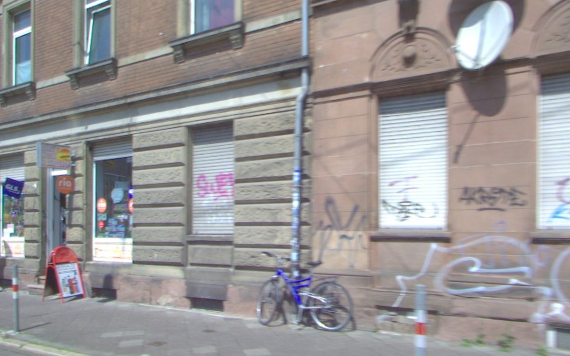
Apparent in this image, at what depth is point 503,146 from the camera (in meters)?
6.03

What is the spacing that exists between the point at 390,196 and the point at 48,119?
324 inches

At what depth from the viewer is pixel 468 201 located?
6.17m

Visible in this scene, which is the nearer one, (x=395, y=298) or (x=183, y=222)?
(x=395, y=298)

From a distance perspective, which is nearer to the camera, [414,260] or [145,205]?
[414,260]

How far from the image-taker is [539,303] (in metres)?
5.61

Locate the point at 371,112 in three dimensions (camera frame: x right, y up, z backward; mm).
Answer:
(1294, 925, -7053)

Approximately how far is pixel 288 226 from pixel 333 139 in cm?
151

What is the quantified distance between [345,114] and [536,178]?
2742 mm

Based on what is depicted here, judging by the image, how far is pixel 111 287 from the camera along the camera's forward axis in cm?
935

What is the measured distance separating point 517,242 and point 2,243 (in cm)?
1229

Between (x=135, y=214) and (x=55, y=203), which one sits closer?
(x=135, y=214)

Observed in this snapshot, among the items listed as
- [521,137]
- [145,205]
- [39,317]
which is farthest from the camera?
[145,205]

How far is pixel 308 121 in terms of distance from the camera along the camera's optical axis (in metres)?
7.45

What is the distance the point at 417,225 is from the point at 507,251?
1267mm

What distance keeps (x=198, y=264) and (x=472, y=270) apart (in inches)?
186

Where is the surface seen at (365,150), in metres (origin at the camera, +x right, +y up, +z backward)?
(1.20, 0.38, -6.98)

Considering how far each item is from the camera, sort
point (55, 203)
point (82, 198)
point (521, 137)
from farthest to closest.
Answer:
1. point (55, 203)
2. point (82, 198)
3. point (521, 137)

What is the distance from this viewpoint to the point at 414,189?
681 centimetres

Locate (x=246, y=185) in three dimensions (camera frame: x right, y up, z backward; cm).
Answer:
(-66, -13, -793)

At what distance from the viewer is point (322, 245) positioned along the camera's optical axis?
7.15 meters

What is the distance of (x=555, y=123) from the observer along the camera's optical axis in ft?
19.8

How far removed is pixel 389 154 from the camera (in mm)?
7040
